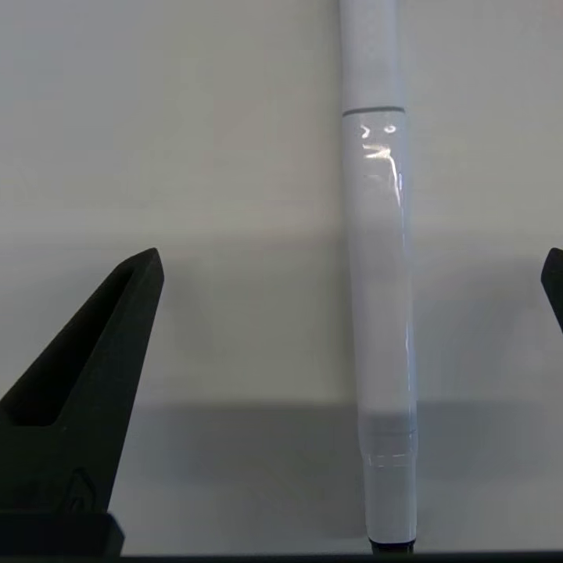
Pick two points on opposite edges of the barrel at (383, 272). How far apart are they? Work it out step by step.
Actual size ≈ 1.6 cm
Edges: (349, 274), (409, 272)
Size in the image = √((409 − 349)² + (274 − 272)²) = 60 px
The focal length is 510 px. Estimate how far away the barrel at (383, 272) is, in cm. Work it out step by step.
Distance = focal length × actual size / size in the image = 510 × 1.6 / 60 = 13.6 cm
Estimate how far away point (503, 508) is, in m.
0.146
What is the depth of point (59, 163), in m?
0.140
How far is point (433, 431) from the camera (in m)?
0.145
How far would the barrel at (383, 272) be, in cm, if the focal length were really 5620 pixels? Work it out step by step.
Distance = focal length × actual size / size in the image = 5620 × 1.6 / 60 = 149.9 cm
